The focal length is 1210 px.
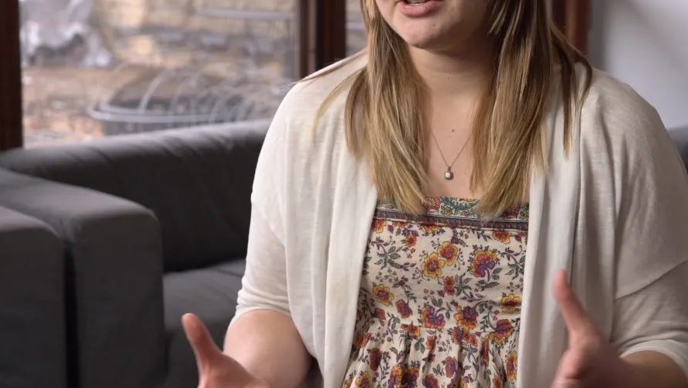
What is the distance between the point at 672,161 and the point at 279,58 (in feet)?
8.92

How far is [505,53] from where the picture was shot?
4.67ft

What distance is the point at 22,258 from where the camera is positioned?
242 centimetres

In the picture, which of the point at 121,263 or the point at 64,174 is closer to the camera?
the point at 121,263

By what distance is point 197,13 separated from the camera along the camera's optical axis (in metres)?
3.75

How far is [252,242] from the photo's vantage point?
151cm

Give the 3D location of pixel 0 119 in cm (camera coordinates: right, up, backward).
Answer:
(-93, 20, -328)

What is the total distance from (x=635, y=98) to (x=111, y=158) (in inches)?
81.7

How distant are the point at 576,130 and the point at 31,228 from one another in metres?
1.40

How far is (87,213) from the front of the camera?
2.56 m

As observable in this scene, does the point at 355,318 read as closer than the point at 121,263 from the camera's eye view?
Yes

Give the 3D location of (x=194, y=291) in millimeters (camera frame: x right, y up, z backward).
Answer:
(-367, -238, -2977)

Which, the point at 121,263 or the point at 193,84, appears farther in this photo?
the point at 193,84

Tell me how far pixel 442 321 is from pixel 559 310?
143 mm

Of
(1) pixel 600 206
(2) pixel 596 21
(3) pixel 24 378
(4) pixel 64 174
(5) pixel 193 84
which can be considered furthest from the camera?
(2) pixel 596 21

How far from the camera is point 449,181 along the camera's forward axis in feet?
4.71

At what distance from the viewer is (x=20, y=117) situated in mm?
3316

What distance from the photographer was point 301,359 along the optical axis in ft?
4.82

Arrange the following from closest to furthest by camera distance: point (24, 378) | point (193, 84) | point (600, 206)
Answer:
point (600, 206)
point (24, 378)
point (193, 84)

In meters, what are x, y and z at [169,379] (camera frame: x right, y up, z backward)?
(-0.39, -0.41, -2.69)

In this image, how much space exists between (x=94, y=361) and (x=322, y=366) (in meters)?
1.23

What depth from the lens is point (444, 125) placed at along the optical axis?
1467 millimetres

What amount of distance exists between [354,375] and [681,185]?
435 millimetres
